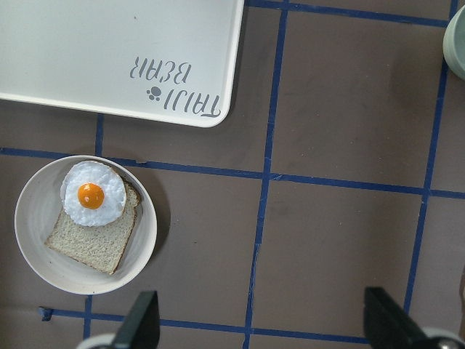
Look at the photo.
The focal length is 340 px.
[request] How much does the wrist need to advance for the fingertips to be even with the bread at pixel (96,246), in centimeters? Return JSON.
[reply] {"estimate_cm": 31.5}
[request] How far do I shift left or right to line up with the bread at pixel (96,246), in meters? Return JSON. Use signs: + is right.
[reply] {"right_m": -0.210}
